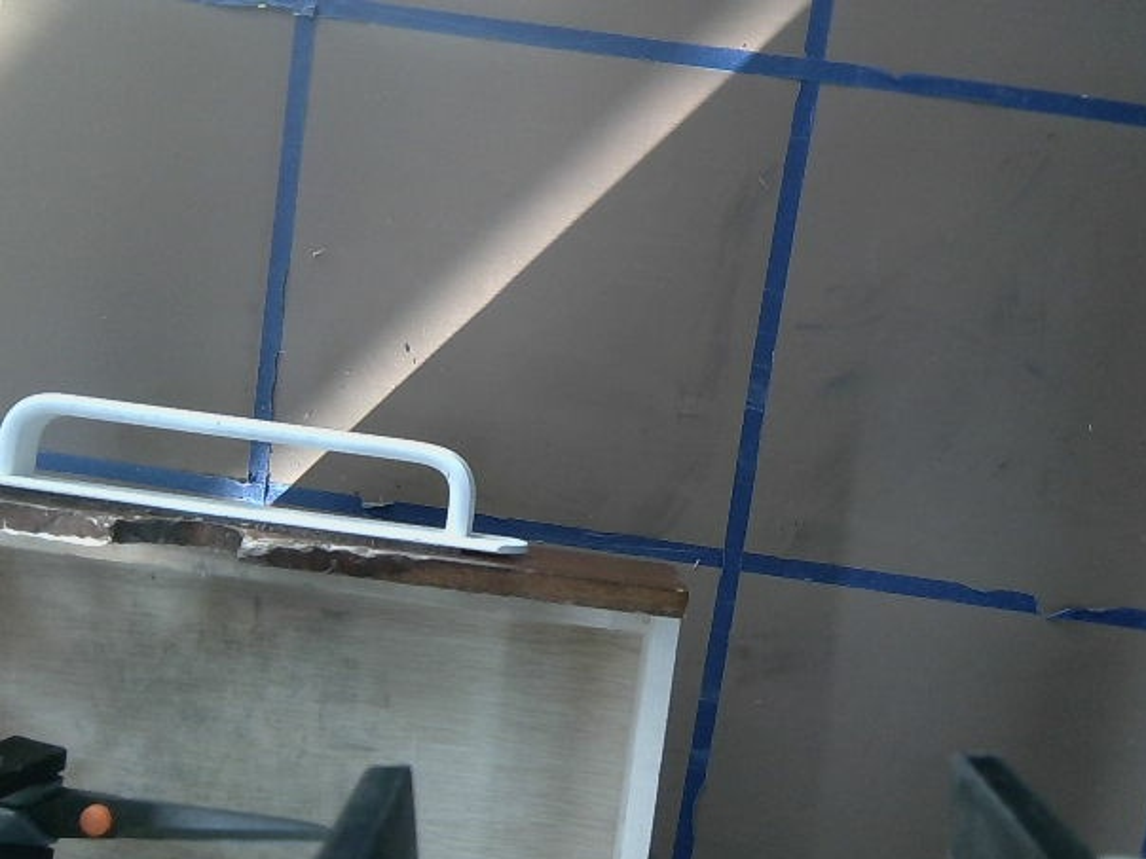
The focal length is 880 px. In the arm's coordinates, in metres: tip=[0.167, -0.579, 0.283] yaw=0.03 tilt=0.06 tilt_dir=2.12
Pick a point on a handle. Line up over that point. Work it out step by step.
Handle: at (27, 418)
Where the gripper would land: (663, 612)
Gap right in the image ≈ -0.215 m
Gap up in the image ≈ 0.069 m
Image right, in the arm's axes = (cos(yaw), sin(yaw)) = (cos(0.03), sin(0.03)) = (1.000, 0.030)
Image up, in the arm's axes = (-sin(yaw), cos(yaw)) = (-0.030, 1.000)
Move = gap right × image right + gap up × image up = -0.215 × (1.000, 0.030) + 0.069 × (-0.030, 1.000) = (-0.217, 0.063) m
New position = tip + move = (0.167, -0.579) + (-0.217, 0.063) = (-0.050, -0.516) m
Length of the move = √((-0.217)² + 0.063²) = 0.226 m
Lined up to begin with (within 0.02 m)? 0.226 ≥ 0.02, so no
